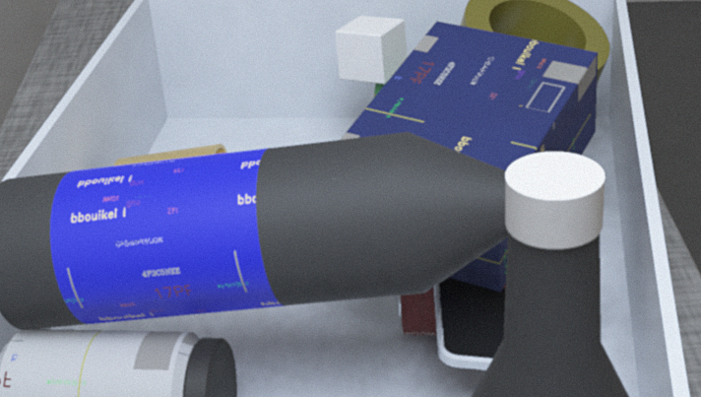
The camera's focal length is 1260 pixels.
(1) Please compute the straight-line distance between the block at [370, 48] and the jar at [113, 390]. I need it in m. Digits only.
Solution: 0.376
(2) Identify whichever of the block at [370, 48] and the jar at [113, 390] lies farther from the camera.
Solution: block
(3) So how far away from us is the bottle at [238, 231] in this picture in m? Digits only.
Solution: 0.656
